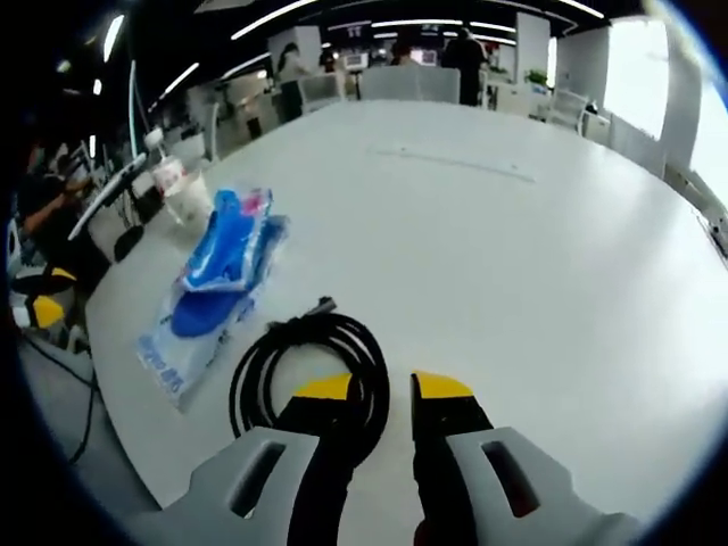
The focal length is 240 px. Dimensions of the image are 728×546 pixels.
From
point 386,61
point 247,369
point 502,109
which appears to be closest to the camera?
point 247,369

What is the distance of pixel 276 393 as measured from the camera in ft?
0.464

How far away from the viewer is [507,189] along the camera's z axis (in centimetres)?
28.8

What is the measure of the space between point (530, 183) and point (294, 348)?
37.6 centimetres

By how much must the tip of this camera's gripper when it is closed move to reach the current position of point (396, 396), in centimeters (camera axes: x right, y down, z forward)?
(0.2, 2.8, 0.9)

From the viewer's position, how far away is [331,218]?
0.268 meters

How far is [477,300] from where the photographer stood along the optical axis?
0.587 ft

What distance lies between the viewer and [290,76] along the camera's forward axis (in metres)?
2.386

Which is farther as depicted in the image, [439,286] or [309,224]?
[309,224]

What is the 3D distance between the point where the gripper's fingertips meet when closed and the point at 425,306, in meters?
0.064

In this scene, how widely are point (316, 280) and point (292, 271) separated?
2.9cm

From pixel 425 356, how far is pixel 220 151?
14.952ft

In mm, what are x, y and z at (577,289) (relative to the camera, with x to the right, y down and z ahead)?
(192, 23, 170)

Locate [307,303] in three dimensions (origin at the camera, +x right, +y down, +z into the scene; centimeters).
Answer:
(-5.6, 3.2, 19.3)

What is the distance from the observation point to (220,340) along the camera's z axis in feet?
0.529

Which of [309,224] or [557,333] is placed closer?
[557,333]

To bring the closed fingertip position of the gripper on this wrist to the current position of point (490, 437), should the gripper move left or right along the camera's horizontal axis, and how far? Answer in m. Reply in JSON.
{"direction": "right", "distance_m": 0.022}

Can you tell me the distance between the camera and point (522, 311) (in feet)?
0.546

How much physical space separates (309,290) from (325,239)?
0.065 meters

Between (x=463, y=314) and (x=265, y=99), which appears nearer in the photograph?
(x=463, y=314)

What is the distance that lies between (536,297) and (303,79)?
2779 millimetres

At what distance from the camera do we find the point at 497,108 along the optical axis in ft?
6.920

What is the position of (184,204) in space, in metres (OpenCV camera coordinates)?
(-0.252, -0.080, 0.238)

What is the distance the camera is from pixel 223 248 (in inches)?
7.96

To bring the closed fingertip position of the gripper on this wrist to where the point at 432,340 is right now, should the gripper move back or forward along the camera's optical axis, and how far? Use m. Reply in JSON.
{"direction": "forward", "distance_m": 0.034}

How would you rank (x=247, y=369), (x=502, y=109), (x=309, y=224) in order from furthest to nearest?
(x=502, y=109) > (x=309, y=224) > (x=247, y=369)

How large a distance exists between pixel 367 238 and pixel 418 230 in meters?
0.051
